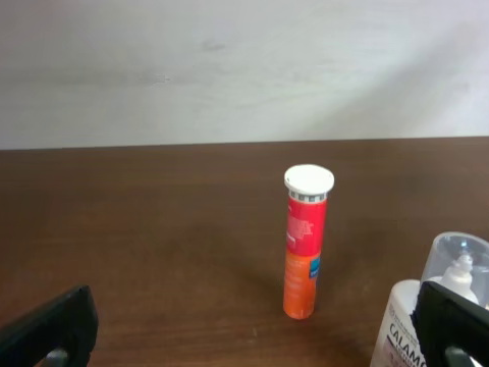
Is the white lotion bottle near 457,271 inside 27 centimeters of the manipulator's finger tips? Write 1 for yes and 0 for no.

1

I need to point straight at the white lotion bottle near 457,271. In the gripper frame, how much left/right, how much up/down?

right 10.6 centimeters / down 4.6 centimeters

